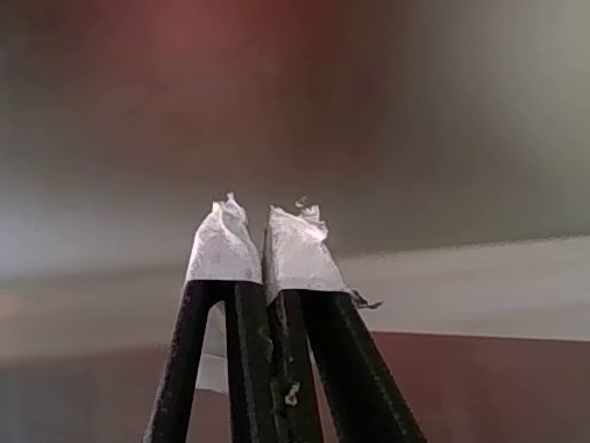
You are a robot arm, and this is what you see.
Checking: how far is pixel (246, 133) from my camera right now?
Answer:
0.312 meters
Depth reading at pixel (140, 359)?
Answer:
0.364 meters
What is the direct line distance between pixel (140, 359) and pixel (456, 13)?
Answer:
0.212 meters
What is the depth value of pixel (551, 154)?
Answer:
0.326 meters
